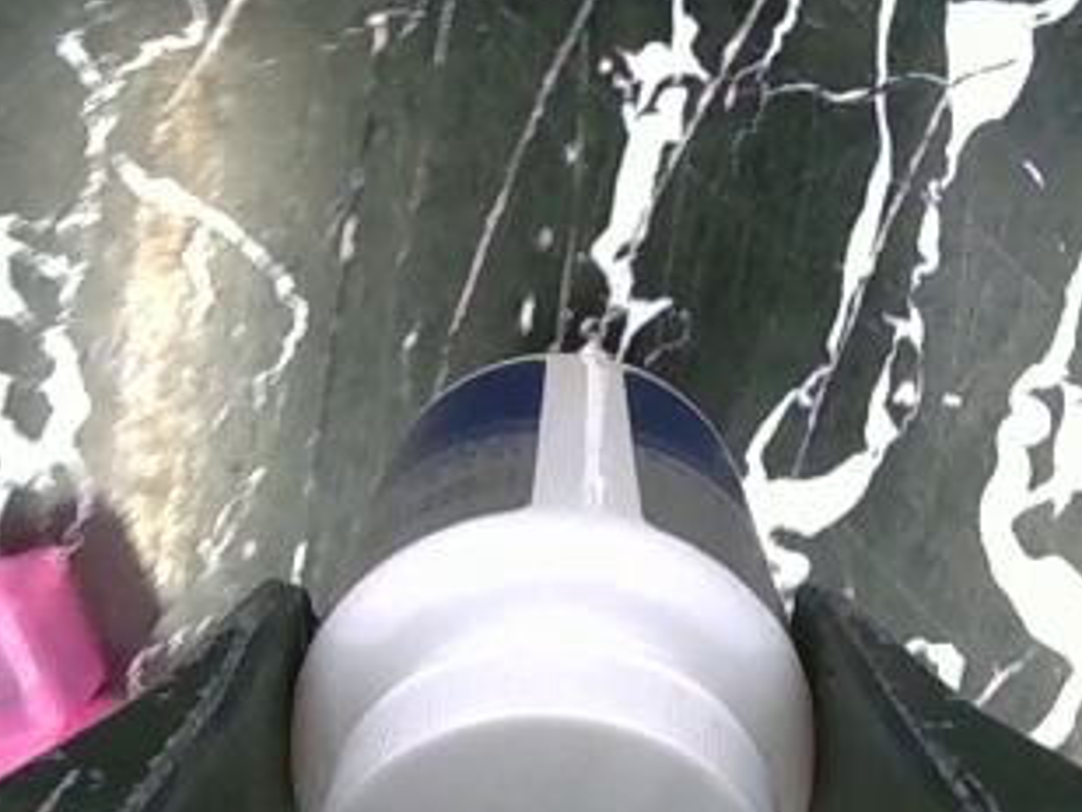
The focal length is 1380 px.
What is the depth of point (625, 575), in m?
0.121
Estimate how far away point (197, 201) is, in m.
0.212
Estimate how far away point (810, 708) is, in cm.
12.7
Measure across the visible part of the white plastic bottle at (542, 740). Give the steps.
Physical size ~ 4.6 cm
Opposite edges: (295, 740), (810, 740)
Size in pixels = 810 - 295 = 515 px
